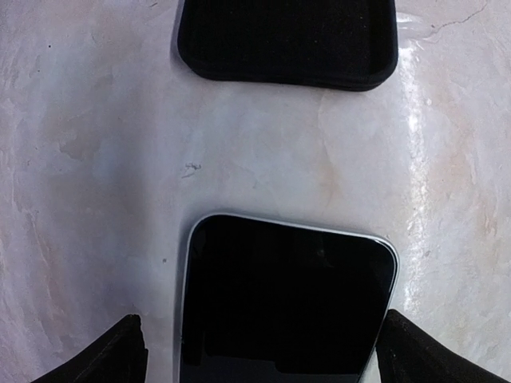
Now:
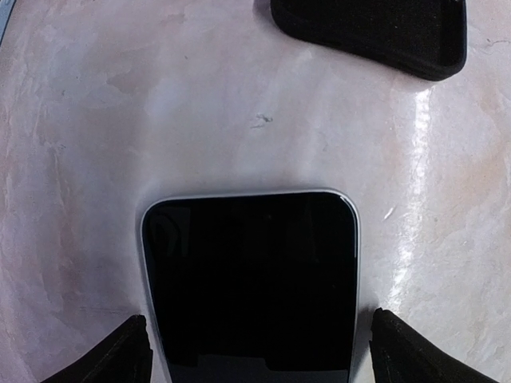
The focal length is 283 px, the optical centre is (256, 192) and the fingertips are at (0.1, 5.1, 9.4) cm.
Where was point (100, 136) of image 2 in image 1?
[63, 200]
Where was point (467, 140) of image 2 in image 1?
[416, 145]
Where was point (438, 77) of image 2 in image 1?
[367, 87]
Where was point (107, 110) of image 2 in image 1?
[64, 176]
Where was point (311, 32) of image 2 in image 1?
[222, 73]
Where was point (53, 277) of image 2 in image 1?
[50, 323]
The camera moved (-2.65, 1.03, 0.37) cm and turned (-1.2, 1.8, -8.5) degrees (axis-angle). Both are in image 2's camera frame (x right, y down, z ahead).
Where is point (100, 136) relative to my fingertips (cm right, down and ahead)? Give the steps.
Match in image 1: (63, 200)
Lens distortion: too large to triangulate
Depth ≈ 9.7 cm
Right of the camera ≈ -6.1 cm
Down from the camera ≈ -2.1 cm
Offset = (right, down, depth) - fingertips = (-6.1, -2.1, 9.7) - (0.1, 5.1, 9.4) = (-6.2, -7.2, 0.3) cm
Between the fingers? no
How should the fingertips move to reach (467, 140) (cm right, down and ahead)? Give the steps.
Match in image 1: (416, 145)
Lens distortion: too large to triangulate
Depth ≈ 9.0 cm
Right of the camera ≈ 8.5 cm
Down from the camera ≈ -2.1 cm
Offset = (right, down, depth) - fingertips = (8.5, -2.1, 9.0) - (0.1, 5.1, 9.4) = (8.4, -7.2, -0.4) cm
Between the fingers? no
